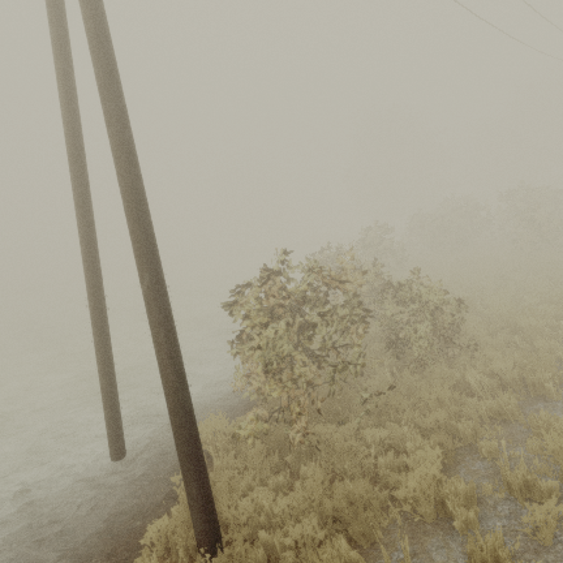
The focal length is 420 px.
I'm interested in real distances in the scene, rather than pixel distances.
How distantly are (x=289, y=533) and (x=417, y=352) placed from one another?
4.74m

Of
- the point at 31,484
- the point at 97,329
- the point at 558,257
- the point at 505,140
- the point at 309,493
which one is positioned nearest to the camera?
the point at 309,493

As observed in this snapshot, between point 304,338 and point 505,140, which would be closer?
point 304,338

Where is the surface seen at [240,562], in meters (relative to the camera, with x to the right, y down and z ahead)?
(-0.44, 3.05, 4.71)

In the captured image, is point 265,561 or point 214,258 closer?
point 265,561

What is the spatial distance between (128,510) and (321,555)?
341cm

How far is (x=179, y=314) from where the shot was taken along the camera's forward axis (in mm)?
23747

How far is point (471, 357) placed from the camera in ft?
29.4

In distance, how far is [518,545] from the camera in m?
4.25

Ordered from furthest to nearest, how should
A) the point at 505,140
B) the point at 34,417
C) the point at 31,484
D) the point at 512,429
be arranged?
the point at 505,140 → the point at 34,417 → the point at 31,484 → the point at 512,429

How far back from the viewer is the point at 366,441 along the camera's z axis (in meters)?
6.65

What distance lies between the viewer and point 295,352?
278 inches

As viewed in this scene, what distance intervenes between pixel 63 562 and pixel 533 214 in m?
21.6

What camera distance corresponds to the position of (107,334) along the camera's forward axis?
711cm

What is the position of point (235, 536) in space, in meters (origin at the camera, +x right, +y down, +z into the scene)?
(-0.51, 2.81, 4.77)

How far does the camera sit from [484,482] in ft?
17.3

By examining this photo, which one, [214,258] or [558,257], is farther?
[214,258]

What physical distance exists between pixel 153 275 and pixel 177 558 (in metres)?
3.45

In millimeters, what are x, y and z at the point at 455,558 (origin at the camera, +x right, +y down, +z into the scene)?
(1750, 2770, 4276)

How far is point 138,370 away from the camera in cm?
1398
